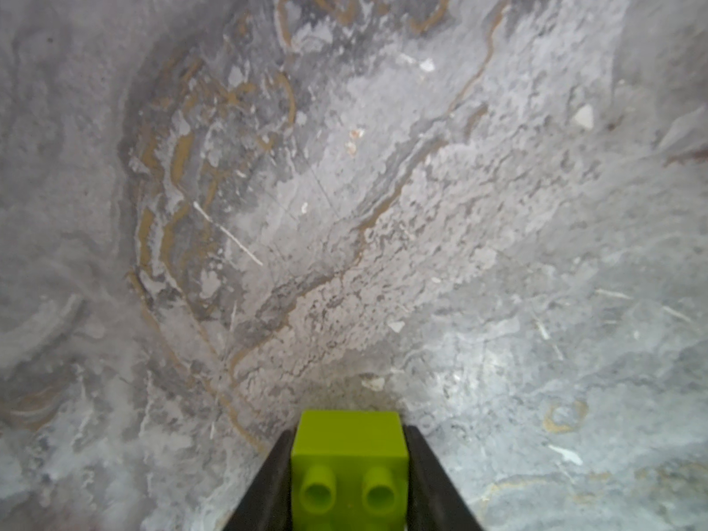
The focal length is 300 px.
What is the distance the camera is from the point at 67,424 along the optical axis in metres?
0.096

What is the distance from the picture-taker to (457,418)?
0.096 metres

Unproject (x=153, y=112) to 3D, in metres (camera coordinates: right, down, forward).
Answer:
(-0.056, -0.040, 0.083)

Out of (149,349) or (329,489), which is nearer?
(329,489)

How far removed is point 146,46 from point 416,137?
77mm

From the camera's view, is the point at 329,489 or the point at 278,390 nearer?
the point at 329,489

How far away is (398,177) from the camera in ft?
0.282

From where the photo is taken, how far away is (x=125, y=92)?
8.3 centimetres

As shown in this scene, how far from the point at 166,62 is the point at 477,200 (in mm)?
94

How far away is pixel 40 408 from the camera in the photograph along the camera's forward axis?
95mm

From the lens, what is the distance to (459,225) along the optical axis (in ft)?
0.289

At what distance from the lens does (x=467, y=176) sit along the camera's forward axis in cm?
8.6

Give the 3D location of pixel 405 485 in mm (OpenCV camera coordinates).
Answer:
(13, 53, 76)

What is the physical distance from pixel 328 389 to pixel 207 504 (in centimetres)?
5.8

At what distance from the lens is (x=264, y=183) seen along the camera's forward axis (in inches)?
3.39

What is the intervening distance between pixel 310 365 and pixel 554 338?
0.251 feet

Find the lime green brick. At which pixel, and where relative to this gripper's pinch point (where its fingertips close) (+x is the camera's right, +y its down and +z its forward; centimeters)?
[348, 454], offset (0.0, -0.8, -2.0)
